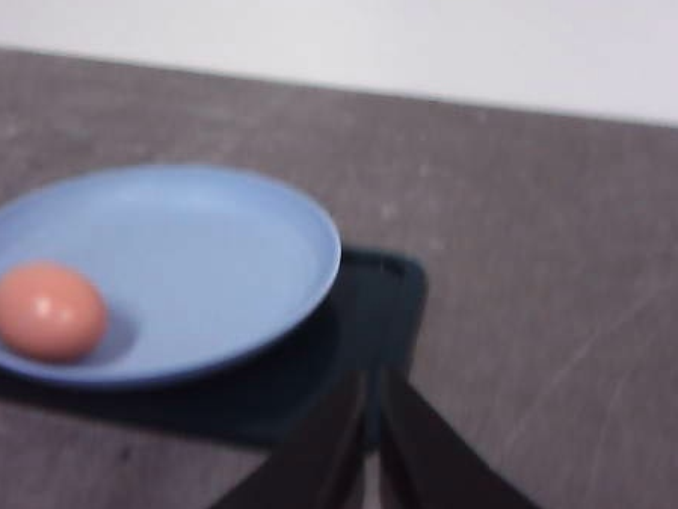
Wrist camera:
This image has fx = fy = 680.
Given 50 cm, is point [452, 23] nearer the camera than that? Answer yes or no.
no
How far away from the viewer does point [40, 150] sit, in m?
The camera is 0.553 m from point [40, 150].
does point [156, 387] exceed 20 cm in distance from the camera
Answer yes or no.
yes
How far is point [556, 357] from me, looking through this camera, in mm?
Maybe 355 mm.
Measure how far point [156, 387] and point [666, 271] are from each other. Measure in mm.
My estimate is 320 mm.
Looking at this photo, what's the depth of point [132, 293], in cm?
About 37.4 cm.
